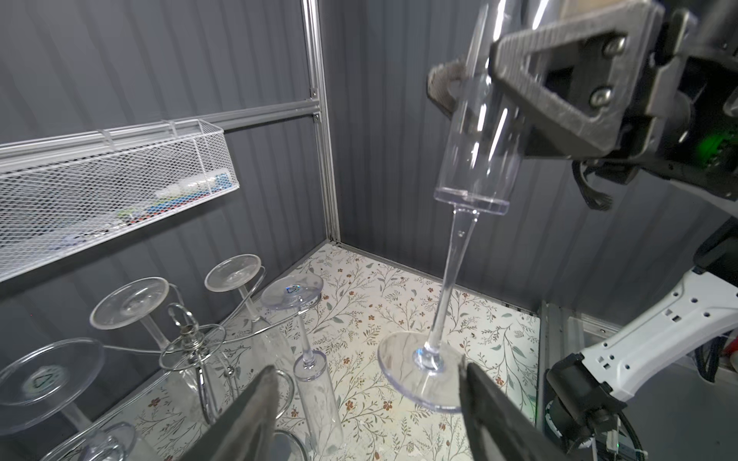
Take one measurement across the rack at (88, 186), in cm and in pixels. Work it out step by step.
Physical span ~ 16.5 cm
Edge pixels: (83, 133), (122, 234)
Span in pixels = sqrt((122 - 83)**2 + (234 - 133)**2) = 108 px
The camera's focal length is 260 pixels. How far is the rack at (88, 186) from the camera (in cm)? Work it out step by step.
Depth = focal length * physical span / span in pixels = 260 * 16.5 / 108 = 39.7 cm
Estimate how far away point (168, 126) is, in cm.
48.6
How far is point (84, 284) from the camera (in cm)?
46.0
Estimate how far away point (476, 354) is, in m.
0.59
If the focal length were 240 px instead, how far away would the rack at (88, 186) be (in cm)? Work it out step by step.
Depth = focal length * physical span / span in pixels = 240 * 16.5 / 108 = 36.7 cm
